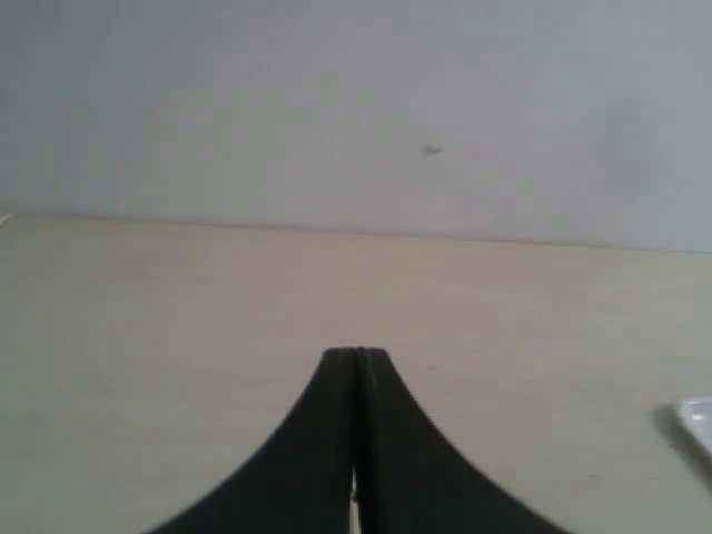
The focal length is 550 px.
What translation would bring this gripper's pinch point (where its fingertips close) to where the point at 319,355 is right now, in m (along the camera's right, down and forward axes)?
(-0.032, 0.071, 0.375)

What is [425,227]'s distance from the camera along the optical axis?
0.724 m

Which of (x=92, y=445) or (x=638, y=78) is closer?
(x=92, y=445)

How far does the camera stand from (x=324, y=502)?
0.210 ft

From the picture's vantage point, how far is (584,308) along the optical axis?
606 mm

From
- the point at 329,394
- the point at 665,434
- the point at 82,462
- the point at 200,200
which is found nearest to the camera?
the point at 329,394

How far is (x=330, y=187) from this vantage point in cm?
68.8

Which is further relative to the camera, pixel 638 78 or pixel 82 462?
pixel 638 78

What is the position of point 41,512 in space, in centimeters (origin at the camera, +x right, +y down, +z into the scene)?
(-19.2, 16.7, 34.0)

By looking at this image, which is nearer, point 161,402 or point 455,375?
point 161,402

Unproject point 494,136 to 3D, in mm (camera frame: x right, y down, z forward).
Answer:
(171, -128, 666)

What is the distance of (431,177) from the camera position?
689 millimetres

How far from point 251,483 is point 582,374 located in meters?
0.496

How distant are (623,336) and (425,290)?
205mm

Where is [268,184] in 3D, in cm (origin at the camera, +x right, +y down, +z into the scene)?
(-10.6, -7.1, 68.0)

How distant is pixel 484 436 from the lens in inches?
16.74

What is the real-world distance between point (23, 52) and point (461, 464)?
0.673 m

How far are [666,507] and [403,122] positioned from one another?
17.76 inches

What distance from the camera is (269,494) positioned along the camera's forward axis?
6.6cm

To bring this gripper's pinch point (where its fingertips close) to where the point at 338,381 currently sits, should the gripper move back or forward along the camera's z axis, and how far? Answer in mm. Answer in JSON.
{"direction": "back", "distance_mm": 21}

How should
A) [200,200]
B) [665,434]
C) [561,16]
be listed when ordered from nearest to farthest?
[665,434] → [561,16] → [200,200]

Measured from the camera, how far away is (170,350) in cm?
48.3

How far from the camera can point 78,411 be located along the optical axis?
16.35 inches

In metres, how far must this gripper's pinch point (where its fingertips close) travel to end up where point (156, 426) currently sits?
0.340

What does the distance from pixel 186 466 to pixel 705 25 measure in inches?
27.13

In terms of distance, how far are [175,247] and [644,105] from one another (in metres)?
0.583

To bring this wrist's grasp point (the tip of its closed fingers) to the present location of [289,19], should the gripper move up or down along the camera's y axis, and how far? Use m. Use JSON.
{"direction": "up", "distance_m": 0.269}
